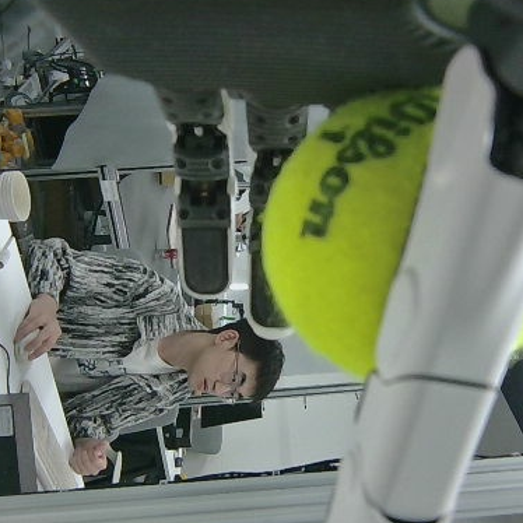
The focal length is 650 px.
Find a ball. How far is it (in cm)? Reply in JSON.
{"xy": [343, 199], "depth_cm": 10.7}
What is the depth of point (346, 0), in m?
0.088
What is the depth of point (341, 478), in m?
0.118
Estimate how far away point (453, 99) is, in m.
0.086
